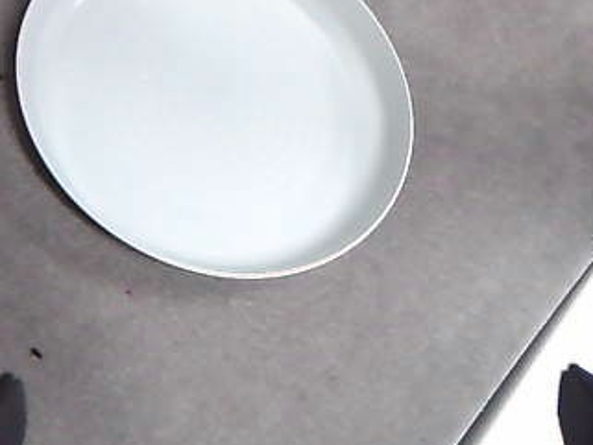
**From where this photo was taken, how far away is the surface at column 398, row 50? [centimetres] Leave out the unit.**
44.9

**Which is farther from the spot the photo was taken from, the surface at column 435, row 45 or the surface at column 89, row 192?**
surface at column 435, row 45

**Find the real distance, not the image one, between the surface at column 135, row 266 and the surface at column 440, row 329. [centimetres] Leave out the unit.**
14.5

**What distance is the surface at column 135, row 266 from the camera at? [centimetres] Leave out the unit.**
35.4

